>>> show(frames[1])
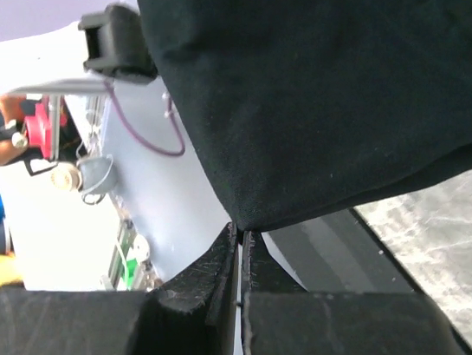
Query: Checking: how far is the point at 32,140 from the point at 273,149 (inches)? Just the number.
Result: 59.5
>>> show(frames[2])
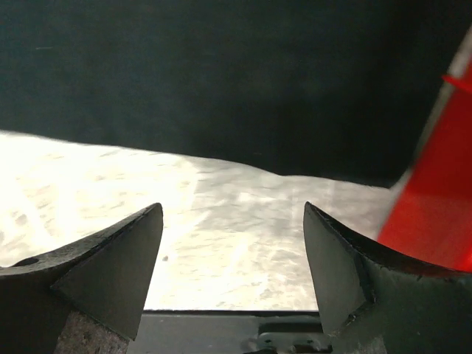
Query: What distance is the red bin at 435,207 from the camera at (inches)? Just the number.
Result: 5.9
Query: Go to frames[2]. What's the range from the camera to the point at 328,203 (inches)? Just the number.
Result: 7.6
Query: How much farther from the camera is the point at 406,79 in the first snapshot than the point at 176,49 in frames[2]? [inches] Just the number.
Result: 2.4
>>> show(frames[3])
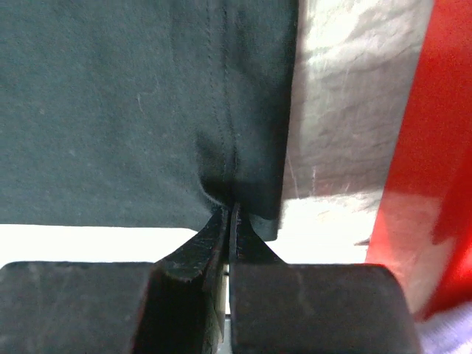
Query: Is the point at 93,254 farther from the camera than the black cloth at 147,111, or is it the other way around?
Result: point at 93,254
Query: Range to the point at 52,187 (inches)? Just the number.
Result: 6.2
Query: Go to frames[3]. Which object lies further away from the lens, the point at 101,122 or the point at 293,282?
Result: point at 101,122
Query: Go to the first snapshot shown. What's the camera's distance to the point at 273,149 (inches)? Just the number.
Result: 6.3
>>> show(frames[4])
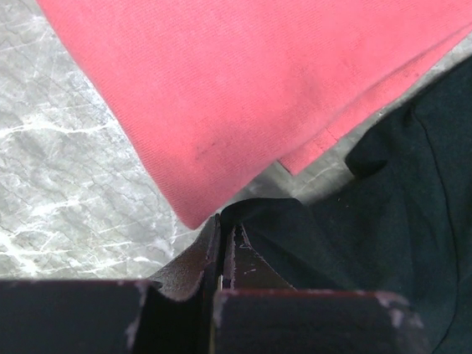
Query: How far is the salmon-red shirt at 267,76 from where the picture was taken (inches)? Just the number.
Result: 3.9
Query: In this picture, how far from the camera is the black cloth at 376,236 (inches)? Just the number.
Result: 7.0
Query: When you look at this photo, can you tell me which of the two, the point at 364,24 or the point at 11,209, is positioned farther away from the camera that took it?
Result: point at 11,209
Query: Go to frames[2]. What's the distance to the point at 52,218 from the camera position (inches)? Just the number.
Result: 8.0
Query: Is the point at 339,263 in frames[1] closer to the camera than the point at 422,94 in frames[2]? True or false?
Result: false
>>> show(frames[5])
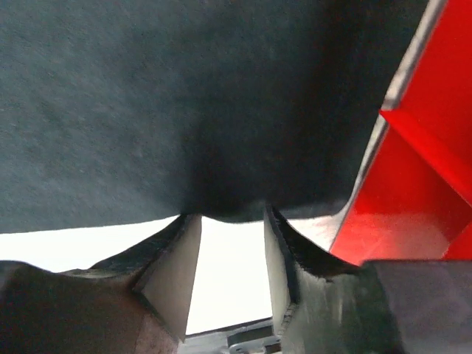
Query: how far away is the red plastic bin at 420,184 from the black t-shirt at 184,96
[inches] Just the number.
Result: 3.8
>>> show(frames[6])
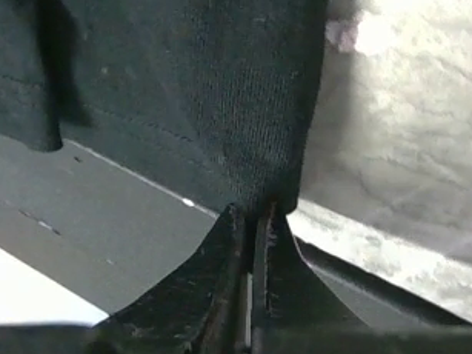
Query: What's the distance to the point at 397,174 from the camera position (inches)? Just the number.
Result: 5.2
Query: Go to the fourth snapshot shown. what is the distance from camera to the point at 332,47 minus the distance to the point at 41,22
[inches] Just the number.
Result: -2.2
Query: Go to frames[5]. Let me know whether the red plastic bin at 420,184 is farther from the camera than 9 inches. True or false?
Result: false
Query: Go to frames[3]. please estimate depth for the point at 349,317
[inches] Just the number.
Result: 1.2
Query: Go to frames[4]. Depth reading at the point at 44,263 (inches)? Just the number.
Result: 7.6
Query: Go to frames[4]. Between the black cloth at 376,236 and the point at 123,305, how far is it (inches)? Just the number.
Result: 6.8
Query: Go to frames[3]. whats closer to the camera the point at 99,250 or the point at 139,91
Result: point at 139,91
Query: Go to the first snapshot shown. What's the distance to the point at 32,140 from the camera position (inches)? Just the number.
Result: 55.5
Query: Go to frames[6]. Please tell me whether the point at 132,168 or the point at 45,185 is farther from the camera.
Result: point at 45,185
